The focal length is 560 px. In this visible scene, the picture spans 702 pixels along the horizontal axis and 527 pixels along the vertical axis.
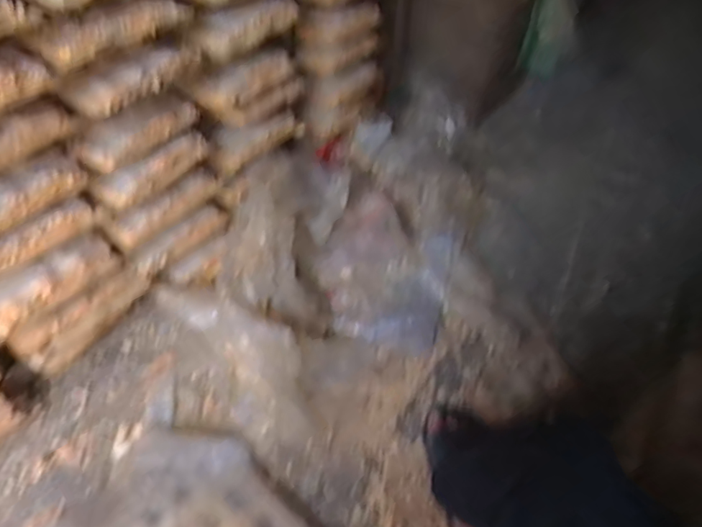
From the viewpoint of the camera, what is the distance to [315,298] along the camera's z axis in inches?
44.49

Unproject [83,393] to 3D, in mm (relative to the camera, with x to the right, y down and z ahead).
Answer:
(-494, 239, 1014)

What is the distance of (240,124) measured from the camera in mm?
1074

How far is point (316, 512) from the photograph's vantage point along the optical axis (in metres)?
0.90

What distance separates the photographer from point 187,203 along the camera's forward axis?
3.442 feet

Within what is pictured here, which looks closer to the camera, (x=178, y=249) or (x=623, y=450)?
(x=623, y=450)

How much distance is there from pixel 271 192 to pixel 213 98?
228mm

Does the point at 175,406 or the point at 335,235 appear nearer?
the point at 175,406

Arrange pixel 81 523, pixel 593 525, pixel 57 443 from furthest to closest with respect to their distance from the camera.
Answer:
pixel 57 443, pixel 81 523, pixel 593 525

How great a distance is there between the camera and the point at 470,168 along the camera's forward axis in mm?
1571

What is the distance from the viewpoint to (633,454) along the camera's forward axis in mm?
748

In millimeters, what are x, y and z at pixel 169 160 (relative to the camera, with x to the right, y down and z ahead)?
(-316, -179, 967)

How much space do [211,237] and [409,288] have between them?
1.425 feet

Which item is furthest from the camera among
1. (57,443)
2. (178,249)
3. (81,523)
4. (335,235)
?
(335,235)

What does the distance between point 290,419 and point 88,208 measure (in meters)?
0.48

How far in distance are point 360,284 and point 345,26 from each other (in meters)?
0.56

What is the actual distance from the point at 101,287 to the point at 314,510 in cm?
51.6

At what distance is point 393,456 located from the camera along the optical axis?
0.98 m

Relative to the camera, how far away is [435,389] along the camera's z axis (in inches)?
42.13

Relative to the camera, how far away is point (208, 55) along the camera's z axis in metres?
0.94

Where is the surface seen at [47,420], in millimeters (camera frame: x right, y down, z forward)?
(-542, 279, 979)

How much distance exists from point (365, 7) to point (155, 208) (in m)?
0.65

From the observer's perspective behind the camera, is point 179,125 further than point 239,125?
No
